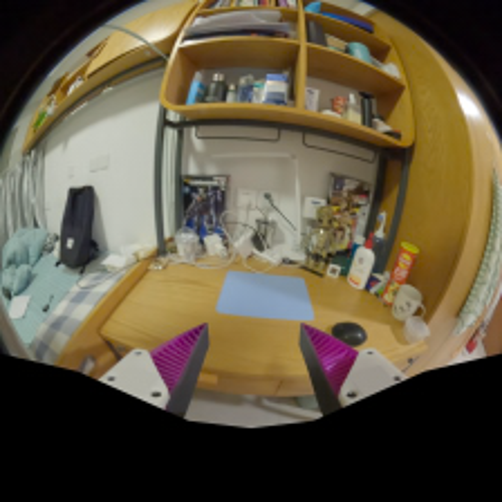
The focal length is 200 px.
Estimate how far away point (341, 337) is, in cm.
40.0
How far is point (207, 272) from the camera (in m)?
0.668
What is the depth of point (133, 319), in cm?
42.8
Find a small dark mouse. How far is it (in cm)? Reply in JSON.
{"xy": [348, 337], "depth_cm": 39.3}
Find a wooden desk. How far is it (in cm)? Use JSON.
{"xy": [169, 303], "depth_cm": 50.5}
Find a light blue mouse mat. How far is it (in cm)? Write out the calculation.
Position in the image: (265, 294)
Edges: (219, 291), (311, 300)
Size in pixels = sqrt((311 - 219)^2 + (300 - 291)^2) = 92 px
Actual size ≈ 27.5 cm
Distance = focal length * actual size / size in pixels = 200 * 27.5 / 92 = 59.8 cm
